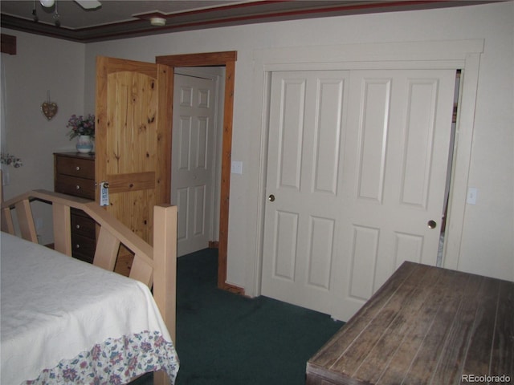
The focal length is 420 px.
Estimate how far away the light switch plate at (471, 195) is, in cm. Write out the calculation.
Edge pixels: (472, 187), (470, 204)
Physical size ≈ 10.8 cm
Apparent size = sqrt((472 - 470)^2 + (204 - 187)^2) = 17 px
Distance from the camera = focal length * physical size / apparent size = 420 * 10.8 / 17 = 266.8 cm
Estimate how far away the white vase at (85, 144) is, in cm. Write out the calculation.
Edge pixels: (84, 135), (84, 153)
Physical size ≈ 18.4 cm
Apparent size = 153 - 135 = 18 px
Distance from the camera = focal length * physical size / apparent size = 420 * 18.4 / 18 = 429.3 cm
